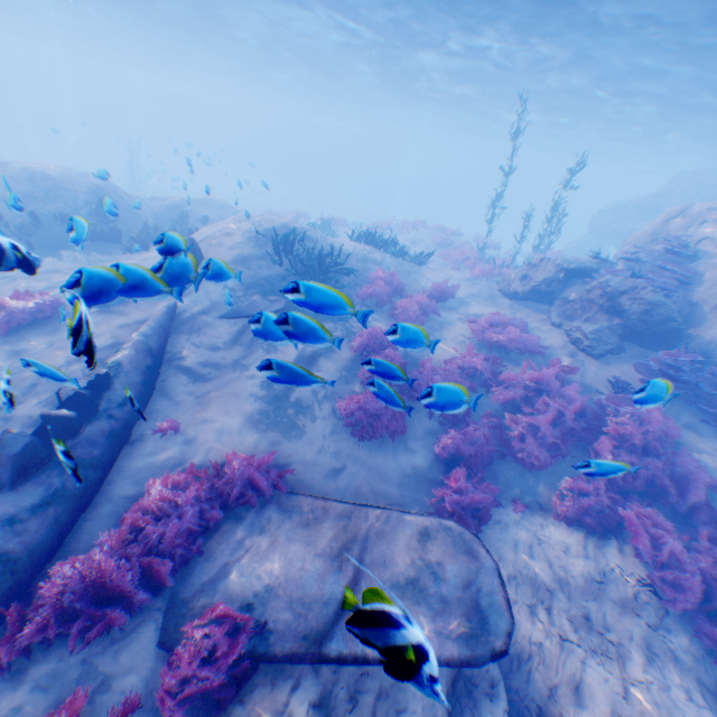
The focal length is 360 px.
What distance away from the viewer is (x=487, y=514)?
7000 millimetres

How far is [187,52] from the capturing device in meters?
36.2

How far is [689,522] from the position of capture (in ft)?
24.4

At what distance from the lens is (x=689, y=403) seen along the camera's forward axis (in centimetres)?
884

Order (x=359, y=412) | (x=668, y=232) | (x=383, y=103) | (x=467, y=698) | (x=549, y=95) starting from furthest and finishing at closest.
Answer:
(x=383, y=103), (x=549, y=95), (x=668, y=232), (x=359, y=412), (x=467, y=698)

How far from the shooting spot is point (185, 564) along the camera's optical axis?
505 centimetres

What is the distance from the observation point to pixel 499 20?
17.0 meters

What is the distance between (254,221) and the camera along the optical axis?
12.4 metres

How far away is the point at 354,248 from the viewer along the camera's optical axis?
14.5 metres

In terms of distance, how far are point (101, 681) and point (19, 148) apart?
2632 inches

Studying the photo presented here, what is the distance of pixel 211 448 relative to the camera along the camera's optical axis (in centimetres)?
662

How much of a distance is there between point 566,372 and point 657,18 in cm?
1608

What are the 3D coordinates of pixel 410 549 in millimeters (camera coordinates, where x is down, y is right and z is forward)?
(2702, 737, 5070)

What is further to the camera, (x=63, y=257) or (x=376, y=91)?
(x=376, y=91)

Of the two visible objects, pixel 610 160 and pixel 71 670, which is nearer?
pixel 71 670

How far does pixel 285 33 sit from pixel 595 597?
1330 inches

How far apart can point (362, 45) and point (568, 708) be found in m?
32.4

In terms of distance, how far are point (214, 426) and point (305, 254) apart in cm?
635

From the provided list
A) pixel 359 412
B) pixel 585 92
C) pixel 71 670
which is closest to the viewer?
pixel 71 670

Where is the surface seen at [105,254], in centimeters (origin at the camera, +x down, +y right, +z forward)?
(-368, -896, 1272)

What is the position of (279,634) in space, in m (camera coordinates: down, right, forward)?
(3.31, -0.95, 4.30)

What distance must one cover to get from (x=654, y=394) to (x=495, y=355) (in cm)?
555

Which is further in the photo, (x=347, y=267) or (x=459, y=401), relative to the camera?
(x=347, y=267)
